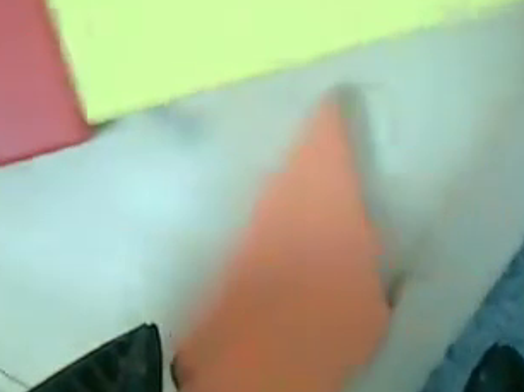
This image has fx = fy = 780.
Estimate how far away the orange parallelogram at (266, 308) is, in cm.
13.7
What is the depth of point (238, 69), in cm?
12.4
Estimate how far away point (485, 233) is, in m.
0.127
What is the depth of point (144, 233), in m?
0.132
